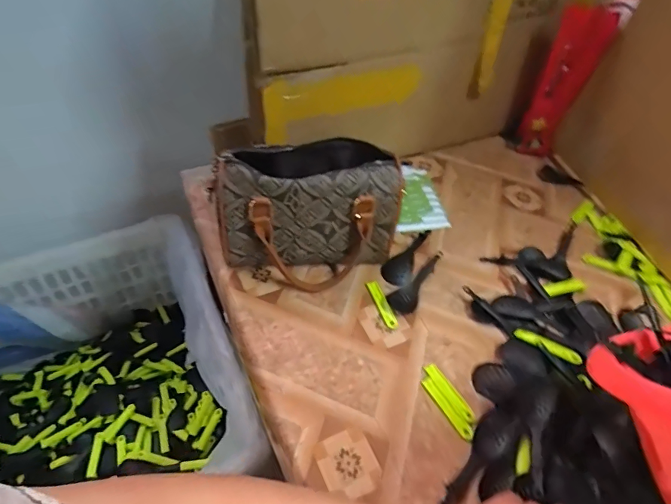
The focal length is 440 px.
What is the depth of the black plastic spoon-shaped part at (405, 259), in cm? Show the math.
Edge pixels: (381, 274), (431, 231)
Physical size: about 9.7 cm
Apparent size = sqrt((431 - 381)^2 + (274 - 231)^2) = 66 px
Distance from the camera = focal length * physical size / apparent size = 440 * 9.7 / 66 = 64.7 cm
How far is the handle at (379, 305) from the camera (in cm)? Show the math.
Edge pixels: (370, 281), (394, 329)
Physical size: about 7.2 cm
Apparent size = sqrt((394 - 370)^2 + (329 - 281)^2) = 54 px
Distance from the camera = focal length * physical size / apparent size = 440 * 7.2 / 54 = 58.7 cm
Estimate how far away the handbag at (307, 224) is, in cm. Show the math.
Edge pixels: (216, 207), (400, 207)
Physical size: about 23.8 cm
Apparent size = 400 - 216 = 184 px
Distance from the camera = focal length * physical size / apparent size = 440 * 23.8 / 184 = 56.9 cm
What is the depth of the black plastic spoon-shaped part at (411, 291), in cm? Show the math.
Edge pixels: (387, 301), (442, 253)
Physical size: about 10.1 cm
Apparent size = sqrt((442 - 387)^2 + (301 - 253)^2) = 73 px
Distance from the camera = focal length * physical size / apparent size = 440 * 10.1 / 73 = 60.9 cm
